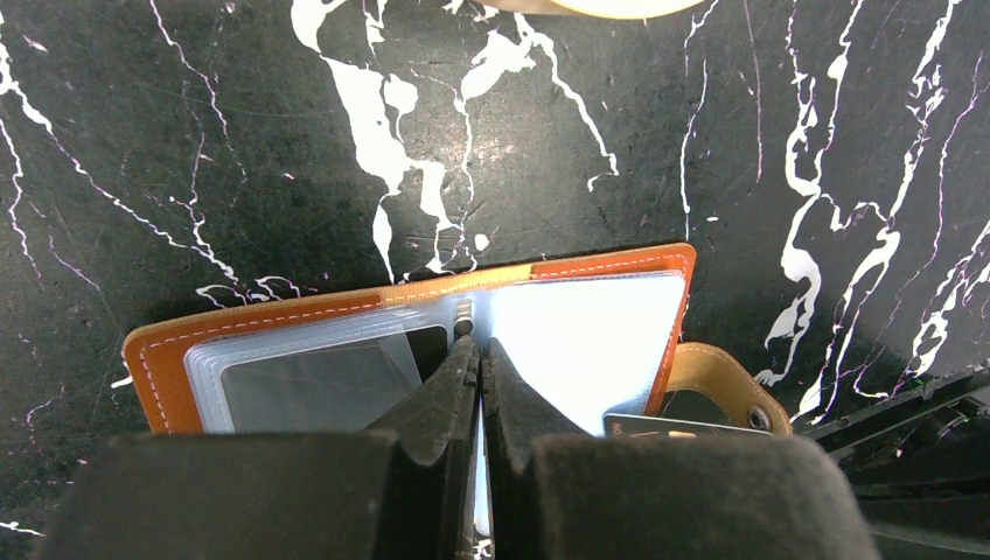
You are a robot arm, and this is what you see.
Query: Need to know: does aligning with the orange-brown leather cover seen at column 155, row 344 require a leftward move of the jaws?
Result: yes
